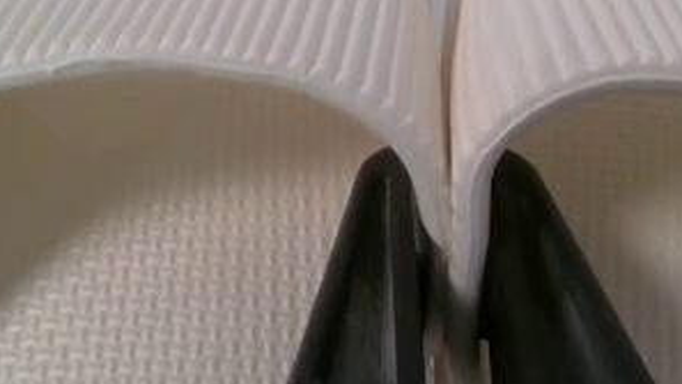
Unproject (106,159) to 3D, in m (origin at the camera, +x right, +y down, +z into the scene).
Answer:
(-0.063, -0.009, 0.206)

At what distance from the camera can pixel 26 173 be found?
0.659 ft

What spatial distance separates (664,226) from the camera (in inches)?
6.33

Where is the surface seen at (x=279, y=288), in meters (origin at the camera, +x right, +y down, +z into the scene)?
(-0.016, 0.025, 0.198)

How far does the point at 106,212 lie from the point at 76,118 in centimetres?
2.6

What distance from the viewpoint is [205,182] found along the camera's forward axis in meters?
0.209

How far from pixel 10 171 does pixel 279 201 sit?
6.9cm

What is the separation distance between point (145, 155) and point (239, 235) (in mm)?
34

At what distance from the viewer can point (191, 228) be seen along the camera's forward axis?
0.673 feet

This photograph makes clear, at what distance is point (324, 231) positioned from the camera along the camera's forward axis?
204 mm

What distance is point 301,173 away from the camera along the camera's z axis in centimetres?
20.6

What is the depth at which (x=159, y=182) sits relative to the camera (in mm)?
209

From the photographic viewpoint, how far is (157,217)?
20.6 centimetres

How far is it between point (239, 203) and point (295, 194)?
0.015m
